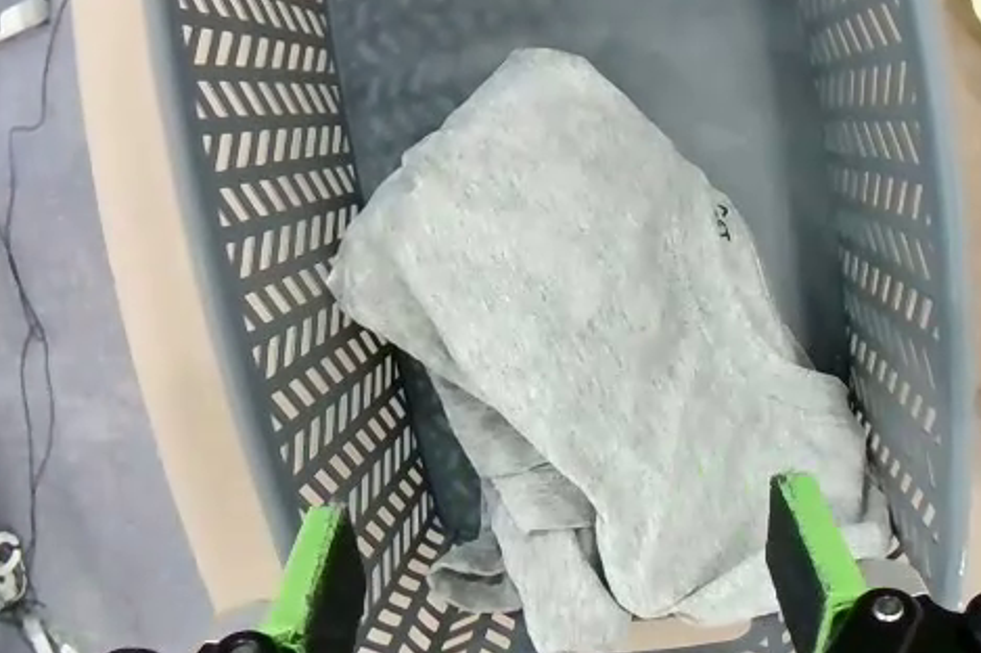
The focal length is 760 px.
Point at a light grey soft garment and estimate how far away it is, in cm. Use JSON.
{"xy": [569, 281], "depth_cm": 25.0}
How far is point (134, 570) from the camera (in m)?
1.513
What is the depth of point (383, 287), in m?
0.266
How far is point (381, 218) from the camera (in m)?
0.263
